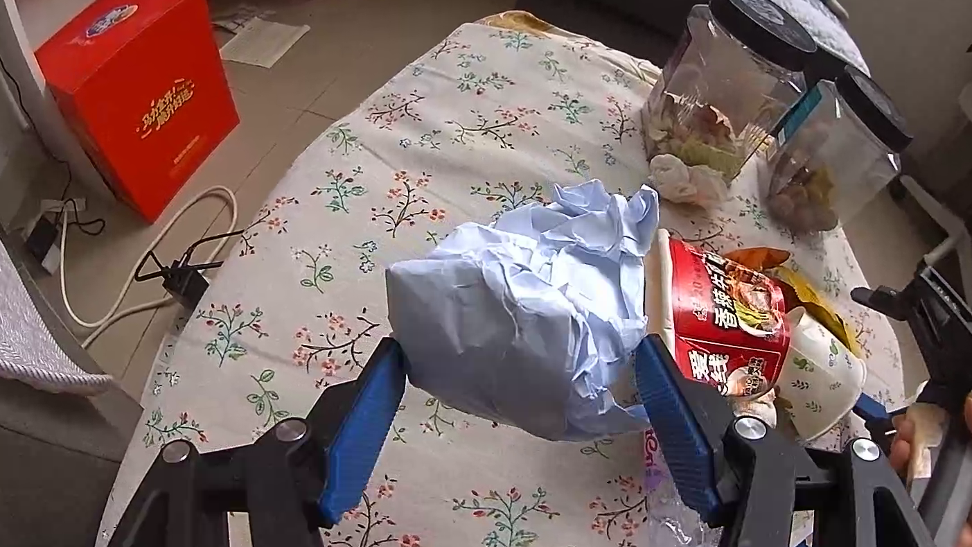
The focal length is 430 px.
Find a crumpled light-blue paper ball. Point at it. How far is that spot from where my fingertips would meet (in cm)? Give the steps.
Where the fingertips would meet: at (520, 350), depth ≈ 13.1 cm
Crumpled light-blue paper ball: at (530, 307), depth ≈ 9.5 cm
Forward = object depth - fingertip depth = 9.5 - 13.1 = -3.6 cm
Right of the fingertips ≈ 0.2 cm
Down from the fingertips ≈ -1.9 cm
Total distance = √(forward² + right² + down²) = √((-3.6)² + 0.2² + (-1.9)²) = 4.1 cm
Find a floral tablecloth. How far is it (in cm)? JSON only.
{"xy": [426, 141], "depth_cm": 33.0}
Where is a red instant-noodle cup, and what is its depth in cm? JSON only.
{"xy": [727, 328], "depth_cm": 20.0}
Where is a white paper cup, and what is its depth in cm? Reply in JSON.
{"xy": [824, 380], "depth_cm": 23.0}
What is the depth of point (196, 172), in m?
0.562
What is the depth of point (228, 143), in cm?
60.7
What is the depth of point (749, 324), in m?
0.204
